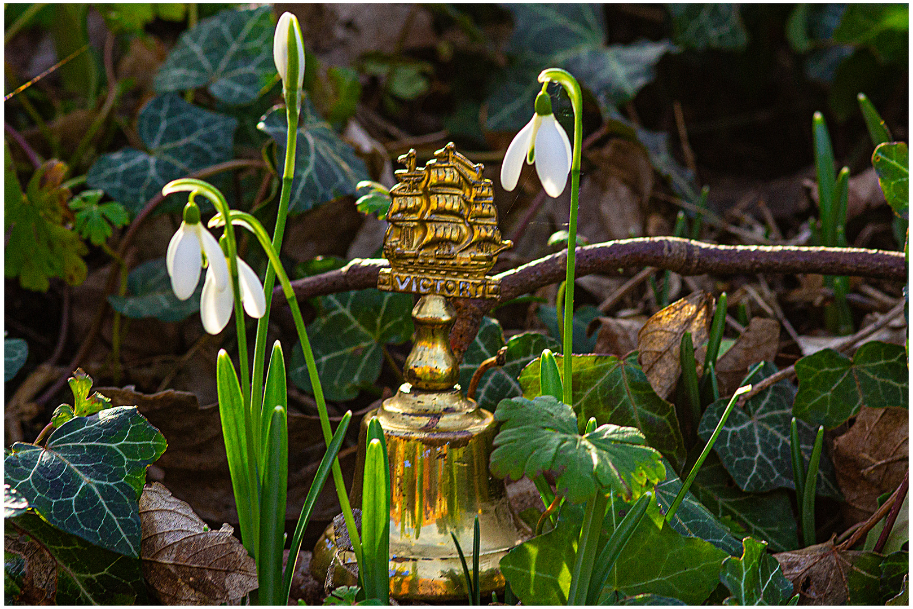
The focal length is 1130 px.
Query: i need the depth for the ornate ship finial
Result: roughly 29.7 cm
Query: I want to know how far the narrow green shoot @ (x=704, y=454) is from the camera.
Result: roughly 28.4 cm
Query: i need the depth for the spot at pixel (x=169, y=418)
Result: roughly 37.5 cm
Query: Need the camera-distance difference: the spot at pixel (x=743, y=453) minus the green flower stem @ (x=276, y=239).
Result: roughly 6.8 cm
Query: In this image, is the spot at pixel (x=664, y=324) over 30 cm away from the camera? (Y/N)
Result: Y
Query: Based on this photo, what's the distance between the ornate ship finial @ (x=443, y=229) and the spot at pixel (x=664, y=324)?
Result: roughly 10.3 cm
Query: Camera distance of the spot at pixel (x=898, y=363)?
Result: roughly 35.2 cm
